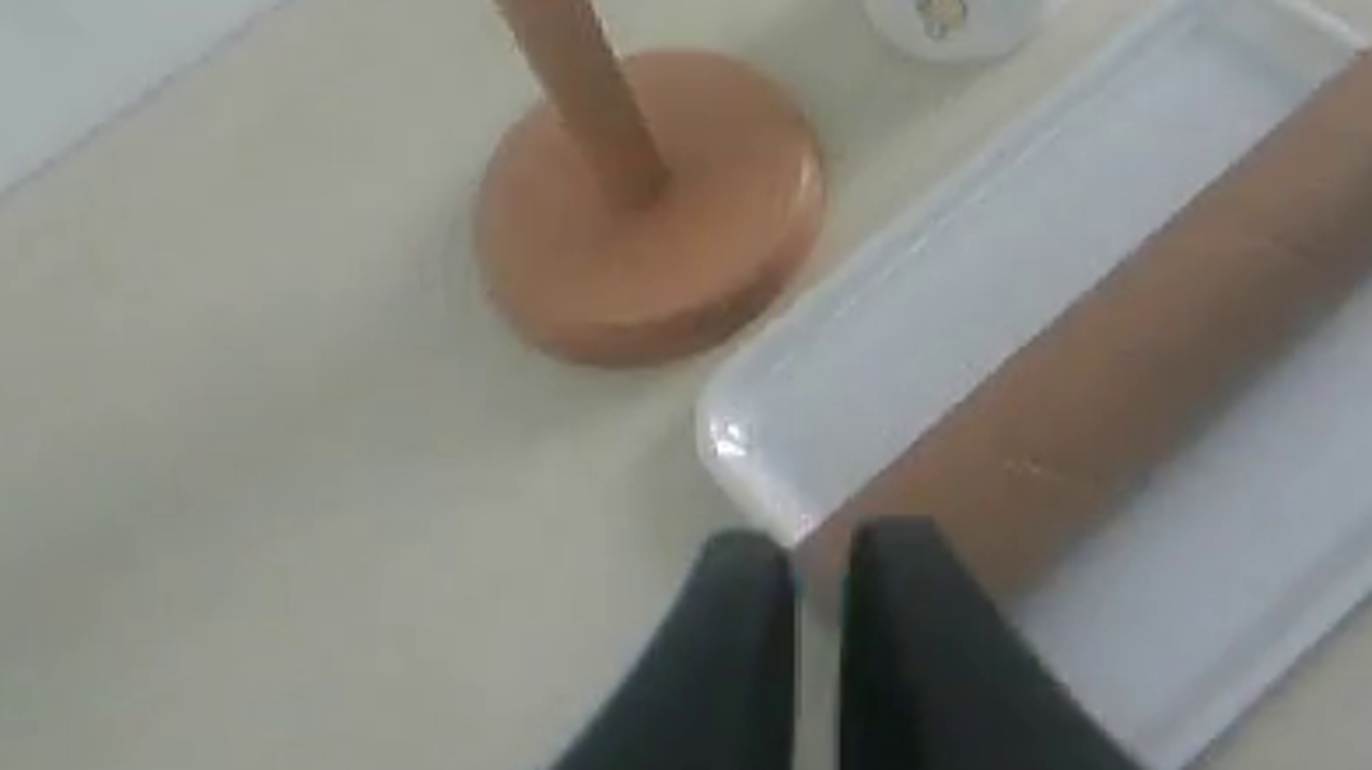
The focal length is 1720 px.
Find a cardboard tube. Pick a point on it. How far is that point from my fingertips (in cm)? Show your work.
Where the fingertips would meet: pixel (839, 728), depth ~ 12.0 cm
Cardboard tube: pixel (1261, 257), depth ~ 49.9 cm
Forward = object depth - fingertip depth = 49.9 - 12.0 = 37.9 cm
Right of the fingertips ~ 12.7 cm
Down from the fingertips ~ -3.5 cm
Total distance = sqrt(forward**2 + right**2 + down**2) = sqrt(37.9**2 + 12.7**2 + (-3.5)**2) = 40.1 cm
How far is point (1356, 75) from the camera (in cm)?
52.9
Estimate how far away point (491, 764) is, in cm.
52.1
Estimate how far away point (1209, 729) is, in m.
0.472
